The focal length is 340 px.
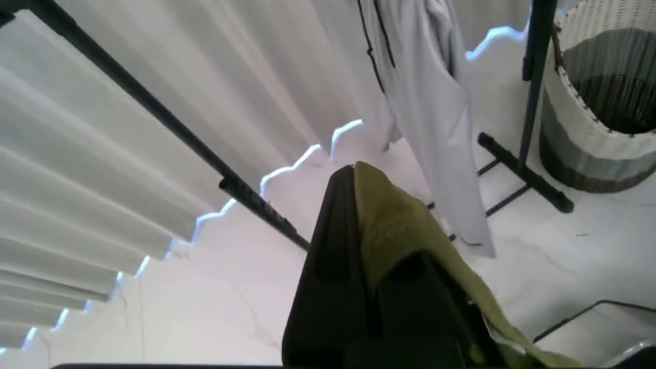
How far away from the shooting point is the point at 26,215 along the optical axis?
117.2 centimetres

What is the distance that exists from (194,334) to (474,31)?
179.4 centimetres

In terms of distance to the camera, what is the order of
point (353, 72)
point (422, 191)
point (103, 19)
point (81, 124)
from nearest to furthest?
1. point (353, 72)
2. point (103, 19)
3. point (81, 124)
4. point (422, 191)

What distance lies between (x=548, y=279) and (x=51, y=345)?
2263 millimetres

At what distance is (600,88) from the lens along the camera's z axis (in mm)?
1118

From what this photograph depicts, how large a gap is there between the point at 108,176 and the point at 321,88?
910 mm

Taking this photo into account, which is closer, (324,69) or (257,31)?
(257,31)

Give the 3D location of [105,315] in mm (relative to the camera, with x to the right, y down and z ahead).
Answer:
(-1110, 648, 1652)

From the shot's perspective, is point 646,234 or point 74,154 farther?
point 74,154

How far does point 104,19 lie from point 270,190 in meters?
0.935

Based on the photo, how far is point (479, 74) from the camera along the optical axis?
1.494 metres

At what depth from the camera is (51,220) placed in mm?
1237

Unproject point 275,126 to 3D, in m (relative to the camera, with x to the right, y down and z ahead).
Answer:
(-0.220, -0.258, 1.443)

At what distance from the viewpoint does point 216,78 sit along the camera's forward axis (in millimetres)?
1176

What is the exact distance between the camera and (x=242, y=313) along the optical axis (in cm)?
136.0

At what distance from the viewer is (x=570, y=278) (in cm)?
98.5

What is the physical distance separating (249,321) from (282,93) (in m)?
0.913

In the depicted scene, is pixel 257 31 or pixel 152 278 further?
pixel 152 278

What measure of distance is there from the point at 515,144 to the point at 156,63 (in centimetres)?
129.3

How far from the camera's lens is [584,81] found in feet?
3.647

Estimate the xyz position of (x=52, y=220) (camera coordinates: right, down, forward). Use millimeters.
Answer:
(-1030, 131, 1237)

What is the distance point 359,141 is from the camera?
1.569 m

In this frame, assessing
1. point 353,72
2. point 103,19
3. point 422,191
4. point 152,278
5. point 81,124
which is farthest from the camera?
point 152,278
